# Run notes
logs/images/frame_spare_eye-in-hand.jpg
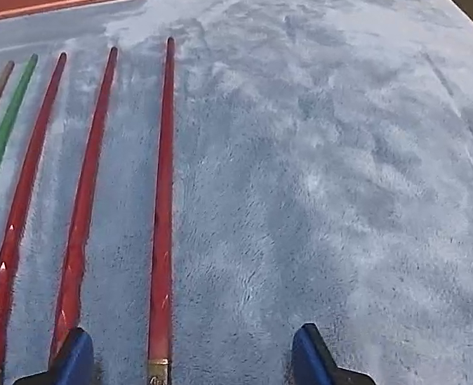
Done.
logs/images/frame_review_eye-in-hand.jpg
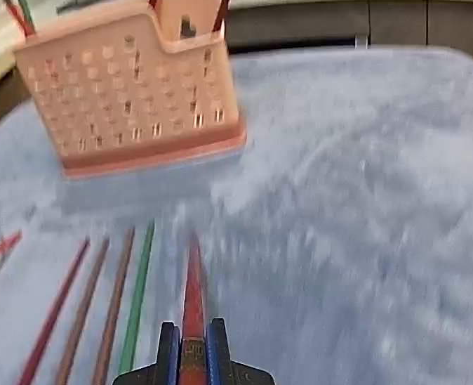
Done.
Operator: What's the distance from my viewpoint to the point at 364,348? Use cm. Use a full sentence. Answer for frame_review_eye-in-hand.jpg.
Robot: In camera coordinates, the point at 364,348 has a depth of 21.9 cm.
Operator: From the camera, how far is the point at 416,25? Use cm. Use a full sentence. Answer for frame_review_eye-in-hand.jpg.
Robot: The camera sees the point at 416,25 at a depth of 75.8 cm.
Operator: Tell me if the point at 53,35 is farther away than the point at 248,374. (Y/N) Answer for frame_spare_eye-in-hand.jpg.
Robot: Y.
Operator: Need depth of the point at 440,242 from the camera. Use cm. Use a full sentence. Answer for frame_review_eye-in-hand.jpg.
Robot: The distance between the lens and the point at 440,242 is 26.9 cm.
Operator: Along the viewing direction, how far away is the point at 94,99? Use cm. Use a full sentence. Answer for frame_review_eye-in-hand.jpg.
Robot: The camera depth at the point at 94,99 is 36.2 cm.
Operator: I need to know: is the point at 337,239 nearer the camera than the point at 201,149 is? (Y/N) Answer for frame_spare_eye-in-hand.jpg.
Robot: Y.
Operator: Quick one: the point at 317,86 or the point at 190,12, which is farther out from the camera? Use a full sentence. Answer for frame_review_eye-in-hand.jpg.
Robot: Between the point at 190,12 and the point at 317,86, the one lying at greater depth is the point at 317,86.
